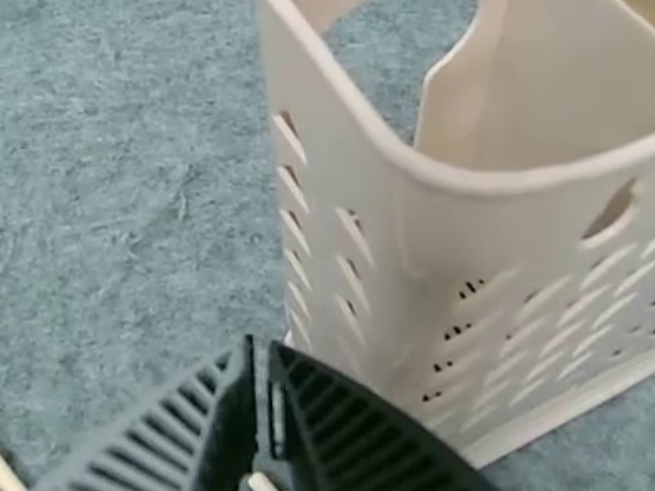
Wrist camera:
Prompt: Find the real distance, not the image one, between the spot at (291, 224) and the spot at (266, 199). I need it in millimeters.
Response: 119 millimeters

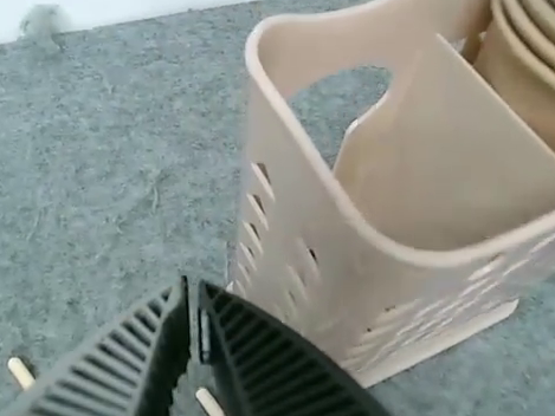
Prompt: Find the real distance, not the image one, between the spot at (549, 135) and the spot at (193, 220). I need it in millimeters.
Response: 179 millimeters

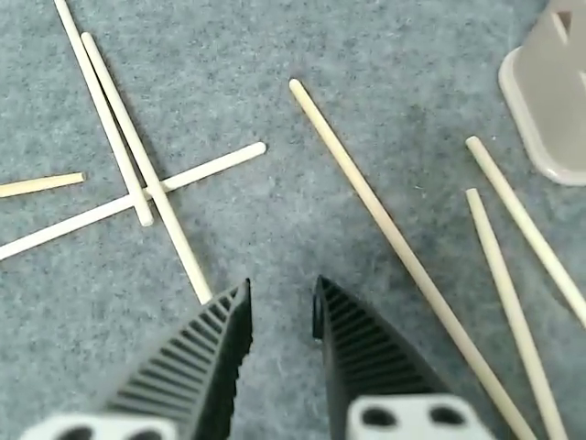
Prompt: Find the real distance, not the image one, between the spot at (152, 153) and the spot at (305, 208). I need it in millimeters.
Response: 78 millimeters

